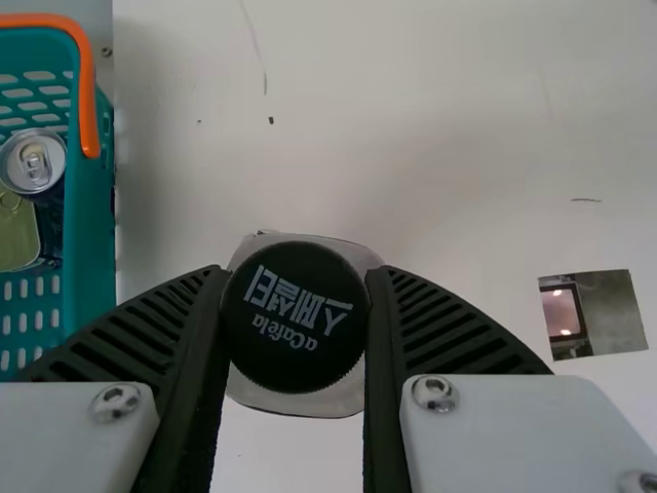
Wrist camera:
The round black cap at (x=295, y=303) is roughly 37 mm across.
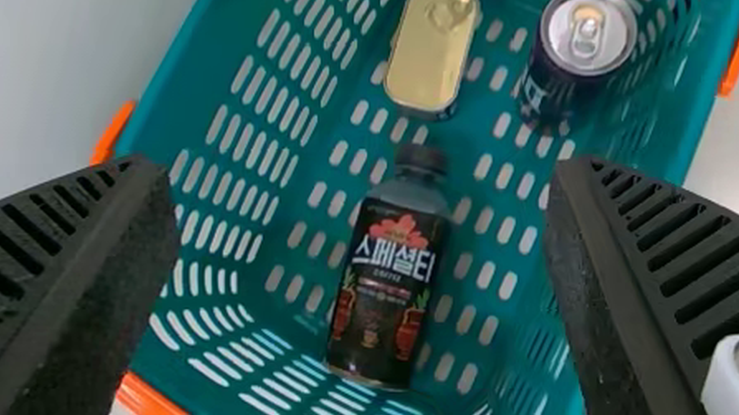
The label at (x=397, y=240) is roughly 58 mm across.
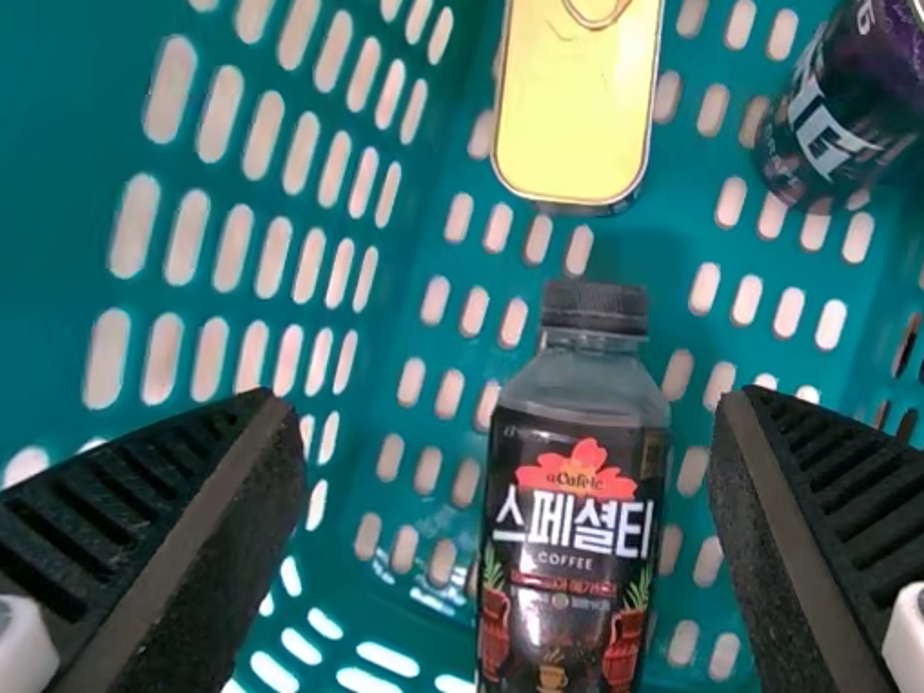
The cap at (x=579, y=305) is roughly 16 mm across.
